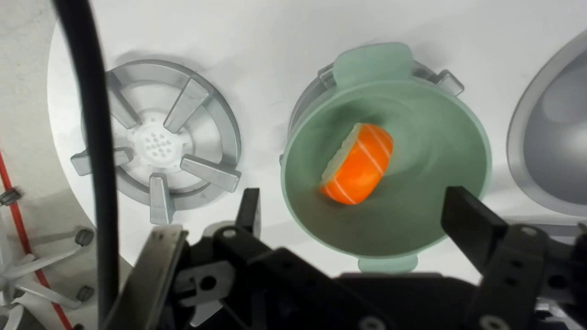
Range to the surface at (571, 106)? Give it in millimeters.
250 millimeters.

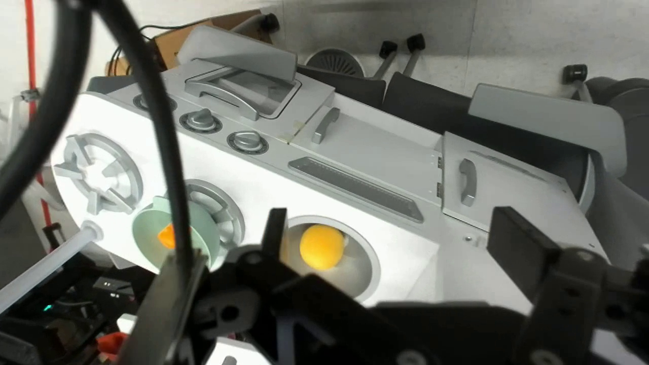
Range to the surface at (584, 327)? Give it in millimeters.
79 millimeters.

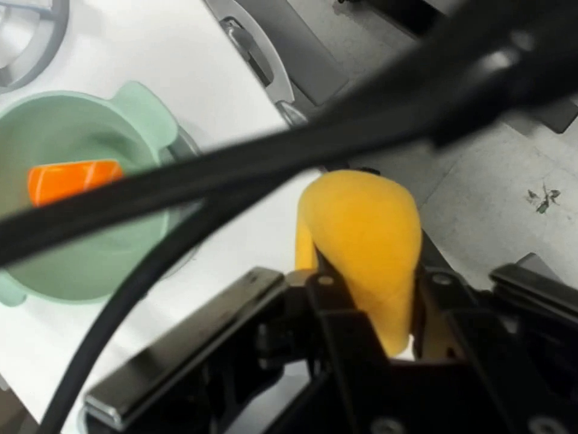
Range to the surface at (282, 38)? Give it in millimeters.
519 millimeters.

